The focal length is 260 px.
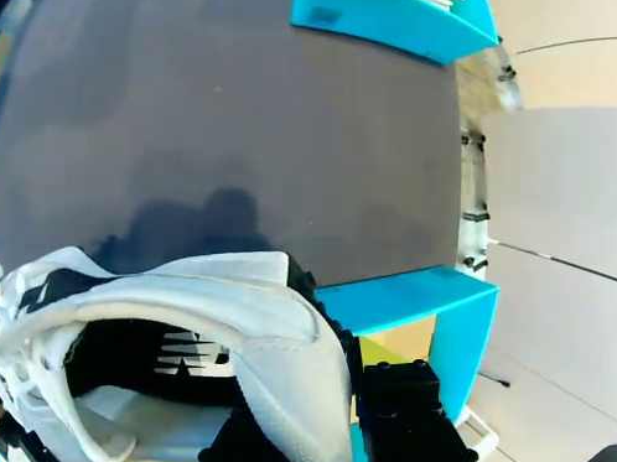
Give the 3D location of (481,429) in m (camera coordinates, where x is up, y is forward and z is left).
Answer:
(-1.660, 1.330, -1.380)

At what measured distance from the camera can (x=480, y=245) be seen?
1.494 m

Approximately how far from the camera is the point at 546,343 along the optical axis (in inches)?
37.48

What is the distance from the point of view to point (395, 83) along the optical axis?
1.208 feet

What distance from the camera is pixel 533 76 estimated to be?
1180 millimetres

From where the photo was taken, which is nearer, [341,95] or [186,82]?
[186,82]

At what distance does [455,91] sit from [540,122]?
1.063 m

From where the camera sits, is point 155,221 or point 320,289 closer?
point 155,221

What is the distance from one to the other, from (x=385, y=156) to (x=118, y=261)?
43.2 cm

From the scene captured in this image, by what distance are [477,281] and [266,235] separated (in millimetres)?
342

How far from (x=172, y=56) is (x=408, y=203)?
43.8 cm

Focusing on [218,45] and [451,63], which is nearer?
[218,45]

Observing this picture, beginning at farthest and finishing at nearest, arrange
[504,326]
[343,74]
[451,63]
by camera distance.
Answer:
[504,326], [451,63], [343,74]

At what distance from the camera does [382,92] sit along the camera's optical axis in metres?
0.364

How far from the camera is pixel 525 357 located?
3.624ft

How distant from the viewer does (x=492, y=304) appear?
1.092 feet

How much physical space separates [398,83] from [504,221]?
138.5 centimetres

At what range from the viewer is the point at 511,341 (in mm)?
1247

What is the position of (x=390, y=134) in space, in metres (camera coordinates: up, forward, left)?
(0.156, 0.382, -0.128)

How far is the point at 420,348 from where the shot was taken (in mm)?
478

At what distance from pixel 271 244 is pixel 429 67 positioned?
1.389ft

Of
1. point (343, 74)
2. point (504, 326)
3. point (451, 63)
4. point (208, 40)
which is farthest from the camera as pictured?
point (504, 326)

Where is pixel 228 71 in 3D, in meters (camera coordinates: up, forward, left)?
(0.218, 0.298, 0.115)
